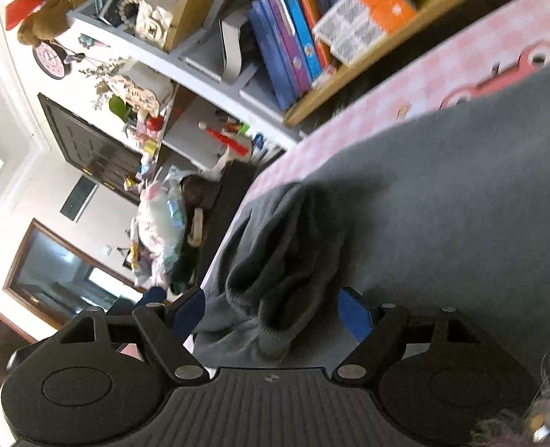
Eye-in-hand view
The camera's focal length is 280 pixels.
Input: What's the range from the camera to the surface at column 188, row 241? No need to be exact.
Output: 28 inches
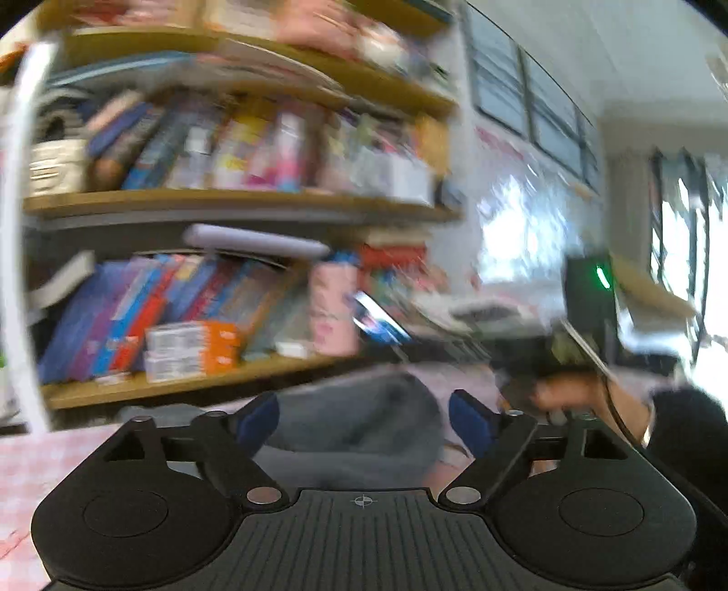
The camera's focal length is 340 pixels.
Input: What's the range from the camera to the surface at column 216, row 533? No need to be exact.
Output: 2 inches
